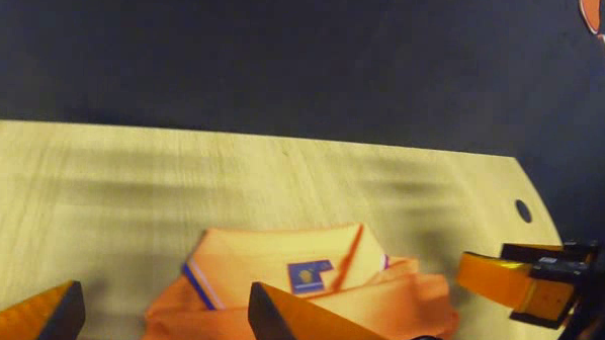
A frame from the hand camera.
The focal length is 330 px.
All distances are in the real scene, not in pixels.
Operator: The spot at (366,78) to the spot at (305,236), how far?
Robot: Straight line: 18.9 cm.
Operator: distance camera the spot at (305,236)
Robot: Its depth is about 29.5 cm.
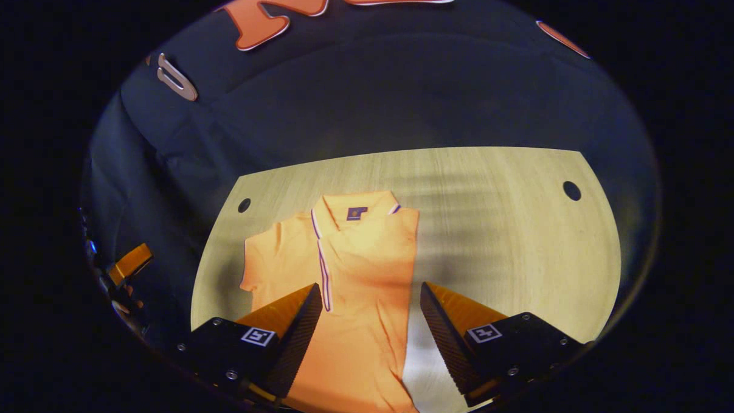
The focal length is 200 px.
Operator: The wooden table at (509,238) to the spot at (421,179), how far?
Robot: Straight line: 21.7 cm.
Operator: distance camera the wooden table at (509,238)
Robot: Its depth is about 25.5 cm.
